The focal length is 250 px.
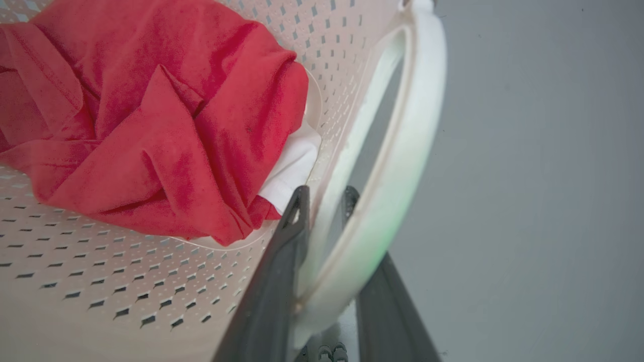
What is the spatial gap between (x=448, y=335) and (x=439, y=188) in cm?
22.0

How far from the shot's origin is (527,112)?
1.267ft

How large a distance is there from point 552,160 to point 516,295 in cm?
21.9

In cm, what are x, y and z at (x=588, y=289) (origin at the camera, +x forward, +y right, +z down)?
(36.4, 42.5, 17.5)

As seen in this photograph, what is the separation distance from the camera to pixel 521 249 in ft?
1.203

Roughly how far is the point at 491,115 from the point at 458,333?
335 millimetres

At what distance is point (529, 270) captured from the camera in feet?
1.196

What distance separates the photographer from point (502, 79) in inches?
15.23

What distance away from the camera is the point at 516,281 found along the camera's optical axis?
1.191 ft

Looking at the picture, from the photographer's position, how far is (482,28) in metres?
0.394

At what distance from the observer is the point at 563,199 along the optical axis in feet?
1.226

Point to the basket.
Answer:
(126, 281)

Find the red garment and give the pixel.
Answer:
[151,115]

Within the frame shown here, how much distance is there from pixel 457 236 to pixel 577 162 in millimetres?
243

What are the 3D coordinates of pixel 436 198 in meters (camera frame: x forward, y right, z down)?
(0.367, 0.174, 0.029)

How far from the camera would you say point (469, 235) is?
364mm

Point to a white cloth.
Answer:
(291,170)
